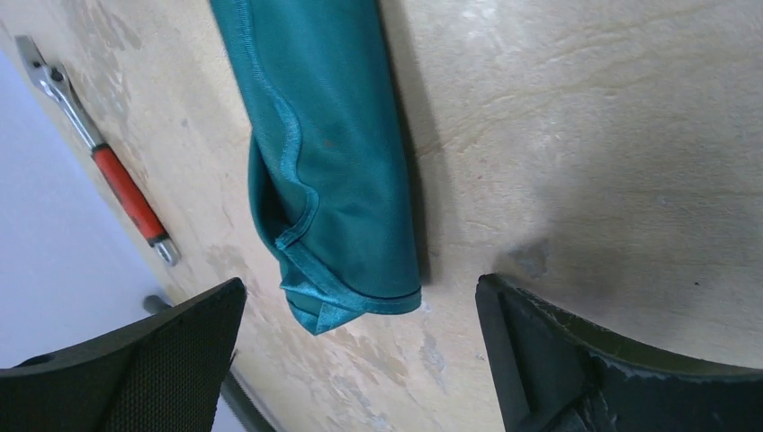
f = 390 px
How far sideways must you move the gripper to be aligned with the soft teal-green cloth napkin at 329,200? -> Left by 15 mm.
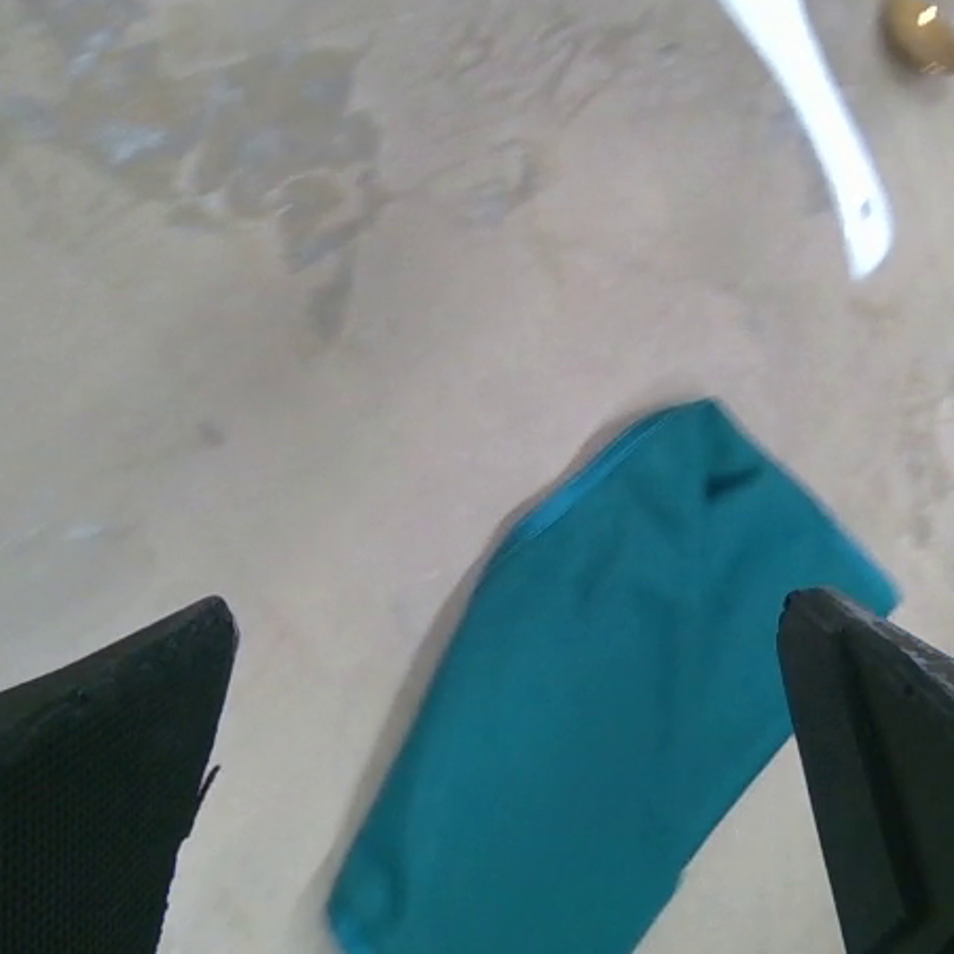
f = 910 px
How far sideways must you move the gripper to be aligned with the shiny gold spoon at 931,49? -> Right by 192 mm.
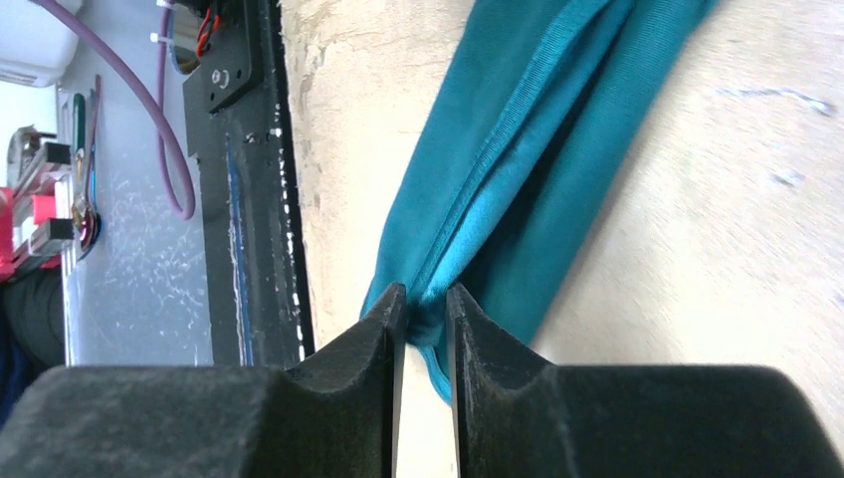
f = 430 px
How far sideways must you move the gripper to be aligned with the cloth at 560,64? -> Right by 44 mm.
